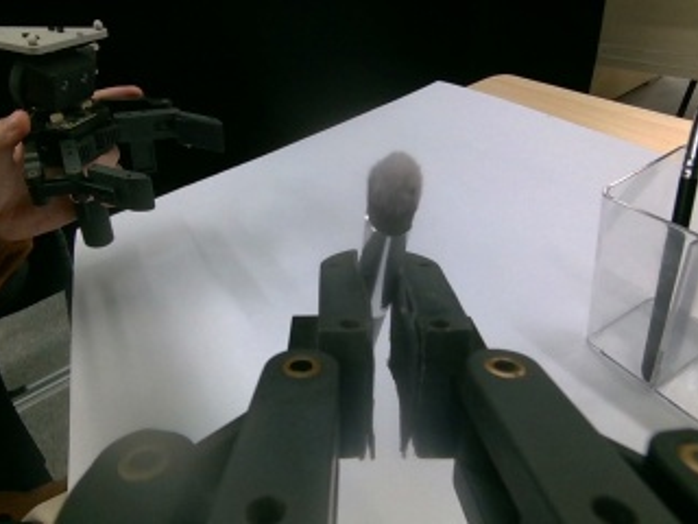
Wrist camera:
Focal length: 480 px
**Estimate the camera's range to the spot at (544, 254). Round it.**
34 cm.

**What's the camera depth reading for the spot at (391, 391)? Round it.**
28 cm.

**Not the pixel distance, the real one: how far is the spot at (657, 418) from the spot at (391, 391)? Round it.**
13 cm.

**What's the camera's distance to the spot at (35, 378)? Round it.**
134 cm.

